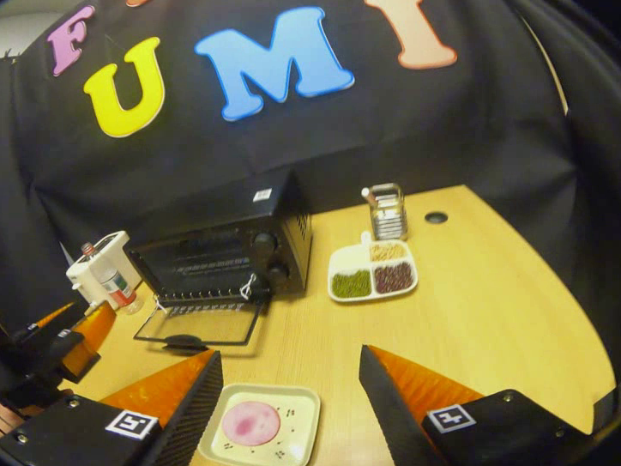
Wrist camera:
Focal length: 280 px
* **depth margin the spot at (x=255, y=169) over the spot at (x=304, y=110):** 9.0 cm
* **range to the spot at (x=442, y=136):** 59.1 cm
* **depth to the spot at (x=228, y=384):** 33.3 cm
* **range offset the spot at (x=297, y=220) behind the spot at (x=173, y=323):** 10.0 cm
